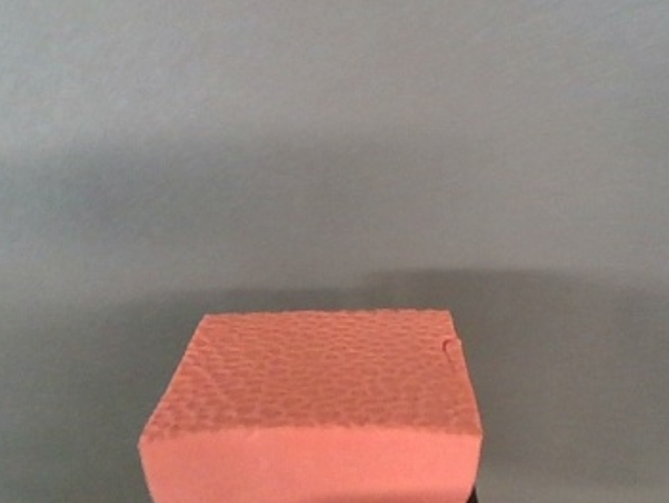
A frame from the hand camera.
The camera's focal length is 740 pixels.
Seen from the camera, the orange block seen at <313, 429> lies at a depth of 12.7 cm.
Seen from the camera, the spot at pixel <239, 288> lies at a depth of 23.9 cm.
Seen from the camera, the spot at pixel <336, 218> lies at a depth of 22.8 cm.
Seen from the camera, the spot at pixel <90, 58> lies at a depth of 23.3 cm.
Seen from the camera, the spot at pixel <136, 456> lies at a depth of 26.0 cm.
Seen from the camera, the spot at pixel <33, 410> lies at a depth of 26.6 cm.
